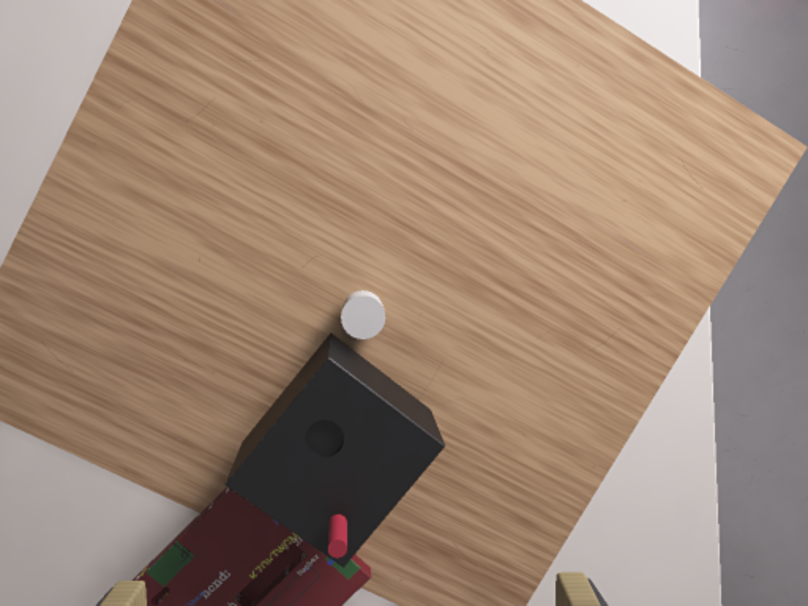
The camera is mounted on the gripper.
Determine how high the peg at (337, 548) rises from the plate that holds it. 2.7 cm.
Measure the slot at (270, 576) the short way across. 1.3 cm.
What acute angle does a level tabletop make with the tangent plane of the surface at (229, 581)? 0°.
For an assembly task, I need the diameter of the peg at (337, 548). 0.9 cm.
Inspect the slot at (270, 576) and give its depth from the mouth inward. 1.1 cm.
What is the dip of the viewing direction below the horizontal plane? 79°.
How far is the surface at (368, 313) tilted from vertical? 90°.
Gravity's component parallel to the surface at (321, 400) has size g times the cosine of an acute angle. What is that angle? 90°.
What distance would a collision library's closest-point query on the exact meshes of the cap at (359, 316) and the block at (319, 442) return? 0.9 cm.
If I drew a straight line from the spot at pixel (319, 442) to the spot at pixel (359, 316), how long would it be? 7.5 cm.
